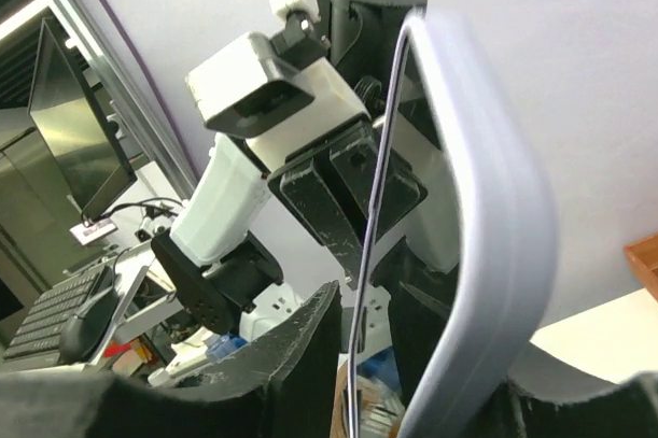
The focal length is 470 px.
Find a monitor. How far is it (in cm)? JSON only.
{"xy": [75, 140], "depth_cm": 64.7}
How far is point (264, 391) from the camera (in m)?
0.07
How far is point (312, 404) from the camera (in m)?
0.09
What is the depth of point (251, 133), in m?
0.22
